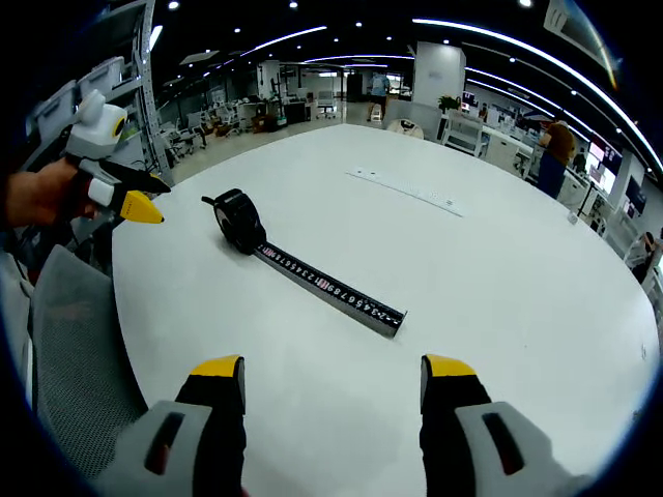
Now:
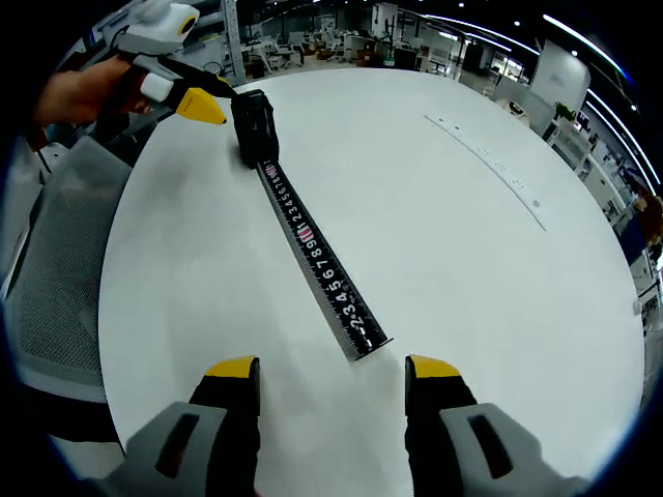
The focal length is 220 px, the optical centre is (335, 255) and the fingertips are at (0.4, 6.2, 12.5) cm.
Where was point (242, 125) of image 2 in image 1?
[236, 222]
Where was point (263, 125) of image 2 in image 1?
[252, 219]
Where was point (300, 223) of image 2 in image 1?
[315, 278]
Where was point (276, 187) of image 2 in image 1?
[281, 263]
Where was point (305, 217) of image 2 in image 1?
[316, 274]
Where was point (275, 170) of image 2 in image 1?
[272, 250]
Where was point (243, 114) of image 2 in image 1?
[235, 213]
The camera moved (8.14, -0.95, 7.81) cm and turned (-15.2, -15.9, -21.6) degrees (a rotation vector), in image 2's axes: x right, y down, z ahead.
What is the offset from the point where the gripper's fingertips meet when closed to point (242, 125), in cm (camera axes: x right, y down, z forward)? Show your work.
In image 1: (236, 222)
Lens distortion: too large to triangulate
Depth ≈ 19.3 cm
Right of the camera ≈ -10.0 cm
Down from the camera ≈ -14.1 cm
From the fingertips = (right, down, depth) - fingertips = (-10.0, -14.1, 19.3) - (0.4, 6.2, 12.5) = (-10.4, -20.3, 6.8) cm
Would closing now pinch that exact spot? no
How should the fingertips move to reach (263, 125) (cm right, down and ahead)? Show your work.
In image 1: (252, 219)
Lens distortion: too large to triangulate
Depth ≈ 19.8 cm
Right of the camera ≈ -7.7 cm
Down from the camera ≈ -14.0 cm
From the fingertips = (right, down, depth) - fingertips = (-7.7, -14.0, 19.8) - (0.4, 6.2, 12.5) = (-8.1, -20.2, 7.3) cm
Would closing now pinch that exact spot? no
